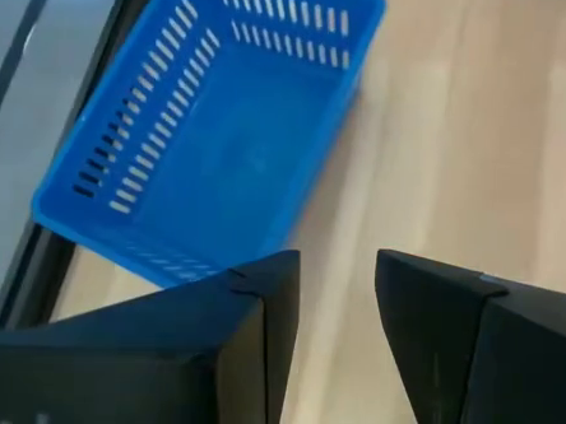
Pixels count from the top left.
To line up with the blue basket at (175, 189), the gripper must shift left.
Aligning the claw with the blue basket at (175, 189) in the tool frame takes 9.1 cm left and 2.8 cm down.
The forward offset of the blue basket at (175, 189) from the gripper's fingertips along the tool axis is 15.2 cm.
